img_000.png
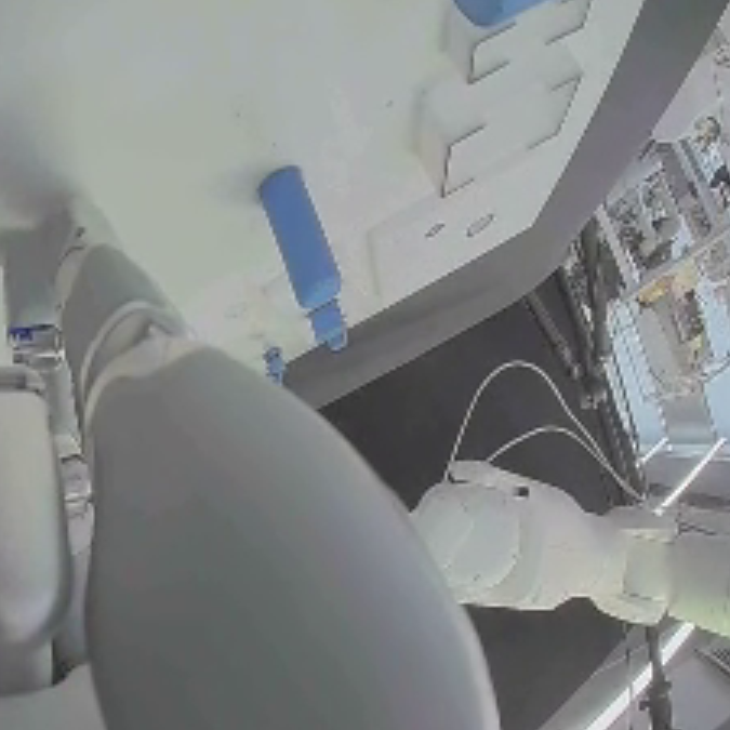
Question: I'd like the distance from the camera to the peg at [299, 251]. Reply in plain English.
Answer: The peg at [299, 251] appears at a camera distance of 5.6 inches.

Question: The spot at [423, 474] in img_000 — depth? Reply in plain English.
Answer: The spot at [423, 474] in img_000 is at a depth of 32.0 inches.

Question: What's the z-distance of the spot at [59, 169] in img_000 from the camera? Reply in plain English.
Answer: The camera sees the spot at [59, 169] in img_000 at a depth of 4.2 inches.

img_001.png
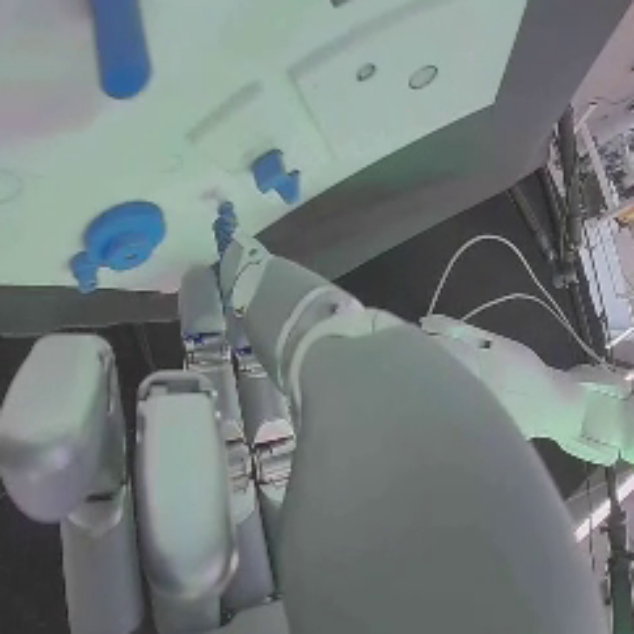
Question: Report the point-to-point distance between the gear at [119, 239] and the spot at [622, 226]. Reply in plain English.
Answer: The distance separating the gear at [119, 239] and the spot at [622, 226] is roughly 157.6 inches.

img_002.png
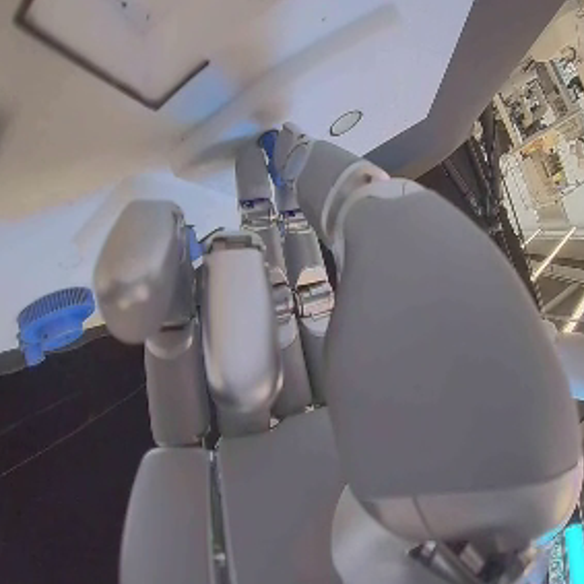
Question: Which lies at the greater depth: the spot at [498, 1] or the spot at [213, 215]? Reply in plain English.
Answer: Looking at the spot at [498, 1] and the spot at [213, 215], the one further back is the spot at [213, 215].

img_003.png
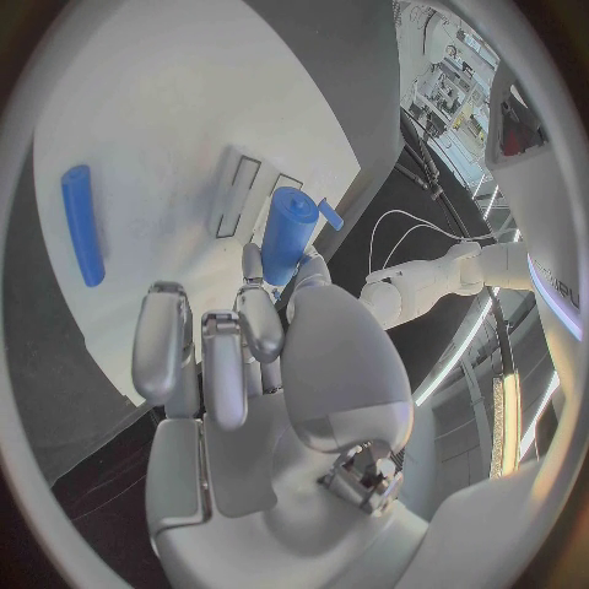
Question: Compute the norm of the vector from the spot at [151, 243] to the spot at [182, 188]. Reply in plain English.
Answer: The distance of the spot at [151, 243] from the spot at [182, 188] is about 1.4 inches.

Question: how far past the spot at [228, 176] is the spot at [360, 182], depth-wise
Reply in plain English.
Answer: The spot at [360, 182] sits deeper in the scene than the spot at [228, 176], by 8.9 inches.

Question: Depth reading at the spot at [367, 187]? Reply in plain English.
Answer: The spot at [367, 187] sits 16.0 inches from the camera.

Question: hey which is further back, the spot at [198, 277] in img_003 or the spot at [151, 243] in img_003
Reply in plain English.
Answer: Of the spot at [198, 277] in img_003 and the spot at [151, 243] in img_003, the one sitting further away is the spot at [198, 277] in img_003.

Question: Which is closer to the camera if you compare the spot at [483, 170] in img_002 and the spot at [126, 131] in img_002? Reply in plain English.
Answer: In the depth comparison of the spot at [483, 170] in img_002 and the spot at [126, 131] in img_002, the closer one is the spot at [126, 131] in img_002.

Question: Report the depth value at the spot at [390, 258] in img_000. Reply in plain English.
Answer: The camera depth at the spot at [390, 258] in img_000 is 11.8 inches.

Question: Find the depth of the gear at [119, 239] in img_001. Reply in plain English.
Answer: From the lens, the gear at [119, 239] in img_001 is about 9.2 inches away.

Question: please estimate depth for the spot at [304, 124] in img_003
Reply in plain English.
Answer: The spot at [304, 124] in img_003 sits 4.5 inches from the camera.

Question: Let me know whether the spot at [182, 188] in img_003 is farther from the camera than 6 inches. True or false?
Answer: false

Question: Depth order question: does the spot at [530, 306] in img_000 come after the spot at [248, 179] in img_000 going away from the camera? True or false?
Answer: true

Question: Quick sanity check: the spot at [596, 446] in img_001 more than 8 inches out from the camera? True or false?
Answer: true

